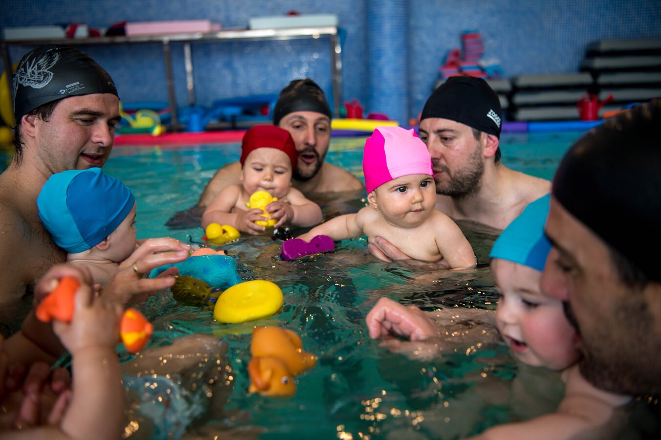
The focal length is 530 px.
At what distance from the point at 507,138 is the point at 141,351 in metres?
9.19

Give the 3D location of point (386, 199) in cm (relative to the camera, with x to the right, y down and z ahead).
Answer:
(33, -12, 317)

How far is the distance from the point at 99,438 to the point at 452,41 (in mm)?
12033

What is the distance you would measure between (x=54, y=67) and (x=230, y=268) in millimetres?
1461

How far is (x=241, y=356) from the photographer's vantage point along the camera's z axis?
2.06m

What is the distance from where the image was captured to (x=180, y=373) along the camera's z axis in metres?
1.96

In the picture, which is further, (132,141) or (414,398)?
(132,141)

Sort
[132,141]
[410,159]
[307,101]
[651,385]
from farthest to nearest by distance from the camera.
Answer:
[132,141]
[307,101]
[410,159]
[651,385]

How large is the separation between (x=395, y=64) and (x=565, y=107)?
3627 mm

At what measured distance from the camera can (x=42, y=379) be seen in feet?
5.65

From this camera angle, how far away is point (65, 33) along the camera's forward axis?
1066cm

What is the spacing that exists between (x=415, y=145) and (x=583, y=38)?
10708 mm

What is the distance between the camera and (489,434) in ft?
5.01

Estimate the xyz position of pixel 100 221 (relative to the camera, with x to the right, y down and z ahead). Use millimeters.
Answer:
(-1114, 8, 2564)

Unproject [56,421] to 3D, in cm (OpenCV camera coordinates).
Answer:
(-79, 58, 154)

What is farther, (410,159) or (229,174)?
(229,174)

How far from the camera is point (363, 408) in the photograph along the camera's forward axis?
70.5 inches

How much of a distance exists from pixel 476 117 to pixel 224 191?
84.6 inches

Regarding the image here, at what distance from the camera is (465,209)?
418 cm

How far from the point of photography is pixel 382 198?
320 centimetres

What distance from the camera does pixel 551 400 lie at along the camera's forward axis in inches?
69.3

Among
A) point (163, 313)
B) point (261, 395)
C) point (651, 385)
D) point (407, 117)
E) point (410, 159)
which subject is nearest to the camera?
point (651, 385)

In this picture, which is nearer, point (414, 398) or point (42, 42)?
point (414, 398)
